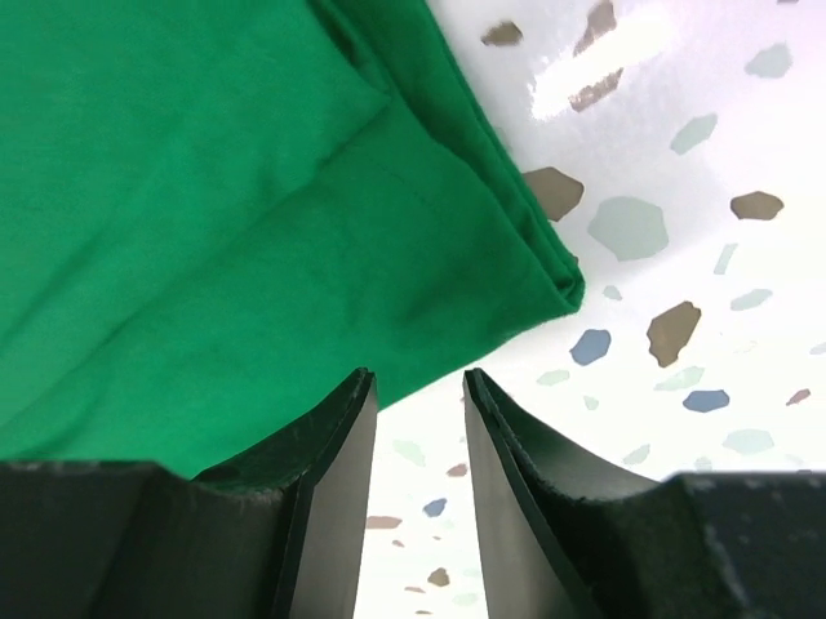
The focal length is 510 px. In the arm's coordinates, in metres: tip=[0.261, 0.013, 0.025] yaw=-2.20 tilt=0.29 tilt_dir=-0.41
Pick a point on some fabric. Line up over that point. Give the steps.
Fabric: pixel (265, 199)
Spot straight below the gripper: (422, 343)
Error right in the picture ≈ -0.042 m
Error up in the picture ≈ 0.049 m
Picture right, in the arm's axes = (cos(yaw), sin(yaw)) = (cos(-2.20), sin(-2.20)) = (-0.589, -0.808)
Picture up, in the arm's axes = (-sin(yaw), cos(yaw)) = (0.808, -0.589)
Move = error right · picture right + error up · picture up = -0.042 · (-0.589, -0.808) + 0.049 · (0.808, -0.589) = (0.064, 0.005) m
Goal = tip + move = (0.261, 0.013) + (0.064, 0.005) = (0.325, 0.018) m
Distance to move = √(0.064² + 0.005²) = 0.064 m
Already lined up (within 0.02 m)? 0.064 ≥ 0.02, so no
